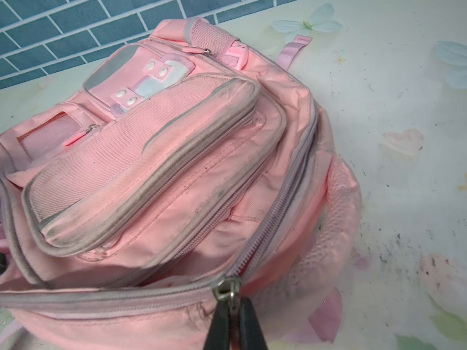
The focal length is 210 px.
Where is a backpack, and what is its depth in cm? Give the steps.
Position in the image: (178, 183)
Endpoints: (20, 323), (320, 107)
Apparent size = √((320 − 20)² + (323 − 107)²) = 370 px
True size ≈ 27.4 cm
Distance = focal length × true size ÷ apparent size = 210 × 27.4 ÷ 370 = 15.6 cm
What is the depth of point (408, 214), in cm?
19.2
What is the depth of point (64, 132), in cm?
29.0
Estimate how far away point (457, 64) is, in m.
0.25
